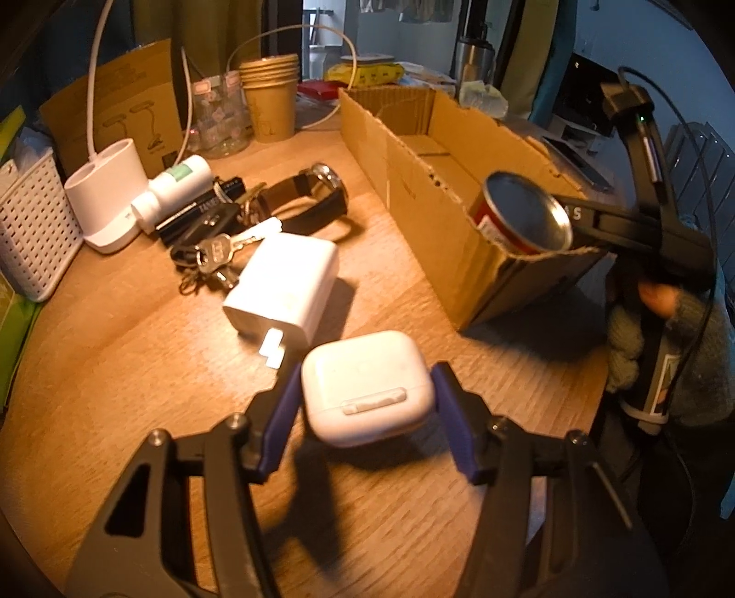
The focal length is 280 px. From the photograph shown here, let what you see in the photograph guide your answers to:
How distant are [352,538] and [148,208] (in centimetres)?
26.0

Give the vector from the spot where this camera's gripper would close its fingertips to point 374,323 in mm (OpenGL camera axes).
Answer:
(6, 21, -27)

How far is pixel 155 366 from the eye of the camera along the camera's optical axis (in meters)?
0.127

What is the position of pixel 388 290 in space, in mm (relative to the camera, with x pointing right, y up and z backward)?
(14, 5, -173)

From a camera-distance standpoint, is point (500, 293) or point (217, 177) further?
point (217, 177)

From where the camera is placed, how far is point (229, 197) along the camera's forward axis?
0.209 m

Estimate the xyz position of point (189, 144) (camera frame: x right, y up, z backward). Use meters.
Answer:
(-0.244, 0.213, -0.291)

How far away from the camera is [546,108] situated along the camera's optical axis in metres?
0.766

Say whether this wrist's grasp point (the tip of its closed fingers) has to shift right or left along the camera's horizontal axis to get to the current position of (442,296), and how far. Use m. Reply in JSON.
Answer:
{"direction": "right", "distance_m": 0.046}

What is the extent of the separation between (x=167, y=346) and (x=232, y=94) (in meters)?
0.277

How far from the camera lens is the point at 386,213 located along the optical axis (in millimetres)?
219

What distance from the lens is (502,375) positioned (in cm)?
14.1

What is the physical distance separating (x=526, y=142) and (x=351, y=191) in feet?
0.518

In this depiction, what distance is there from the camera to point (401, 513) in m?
0.097

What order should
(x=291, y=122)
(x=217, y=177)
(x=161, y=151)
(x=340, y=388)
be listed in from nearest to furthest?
1. (x=340, y=388)
2. (x=217, y=177)
3. (x=161, y=151)
4. (x=291, y=122)

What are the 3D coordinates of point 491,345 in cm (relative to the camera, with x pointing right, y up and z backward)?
(7.4, -2.8, -15.3)

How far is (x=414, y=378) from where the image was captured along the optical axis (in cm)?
10.4

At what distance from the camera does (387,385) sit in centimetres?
10.3

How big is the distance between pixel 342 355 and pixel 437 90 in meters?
0.315

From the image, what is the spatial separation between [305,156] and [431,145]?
0.146 metres

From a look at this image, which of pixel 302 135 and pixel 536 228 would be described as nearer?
pixel 536 228

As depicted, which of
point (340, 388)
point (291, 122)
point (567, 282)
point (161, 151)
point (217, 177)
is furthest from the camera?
point (291, 122)

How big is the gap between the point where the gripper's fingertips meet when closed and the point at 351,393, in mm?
30

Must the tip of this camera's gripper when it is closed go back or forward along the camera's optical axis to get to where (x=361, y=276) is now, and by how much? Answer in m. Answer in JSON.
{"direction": "forward", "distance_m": 0.048}

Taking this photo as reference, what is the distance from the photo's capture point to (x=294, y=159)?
27.6cm

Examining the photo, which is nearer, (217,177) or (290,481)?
(290,481)

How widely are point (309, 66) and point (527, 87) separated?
1.754 meters
